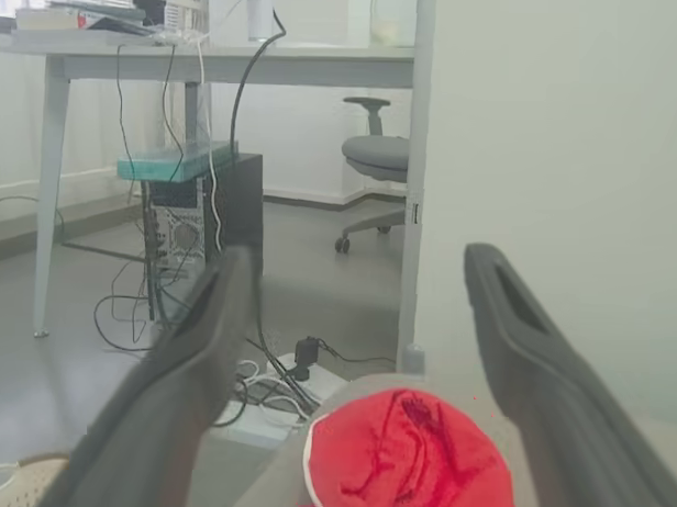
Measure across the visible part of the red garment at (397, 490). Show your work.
Real size ≈ 14.7 cm
Edges: (308, 490), (511, 490)
Apparent size = 511 − 308 = 203 px
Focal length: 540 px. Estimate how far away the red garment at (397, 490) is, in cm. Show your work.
Depth = focal length × real size ÷ apparent size = 540 × 14.7 ÷ 203 = 39.1 cm
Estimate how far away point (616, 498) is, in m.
0.058
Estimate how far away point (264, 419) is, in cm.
114.1
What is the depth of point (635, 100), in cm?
77.0
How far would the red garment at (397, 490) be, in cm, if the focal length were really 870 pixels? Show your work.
Depth = focal length × real size ÷ apparent size = 870 × 14.7 ÷ 203 = 63.0 cm
